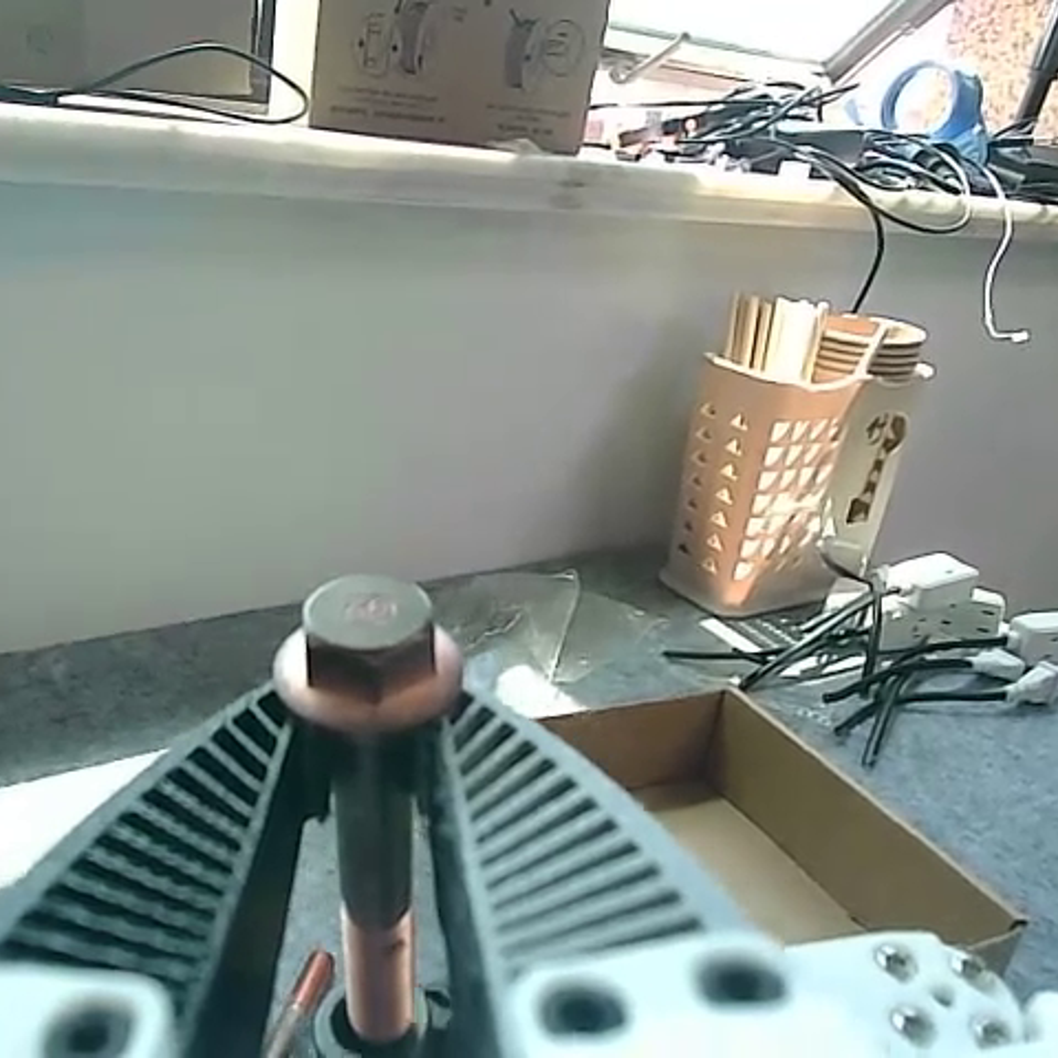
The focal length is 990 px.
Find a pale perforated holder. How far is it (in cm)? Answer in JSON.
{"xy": [765, 435], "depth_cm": 60.3}
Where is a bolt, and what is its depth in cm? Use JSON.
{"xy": [369, 629], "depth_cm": 12.4}
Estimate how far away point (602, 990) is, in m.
0.077
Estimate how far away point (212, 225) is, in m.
0.494
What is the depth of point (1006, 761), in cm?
51.8
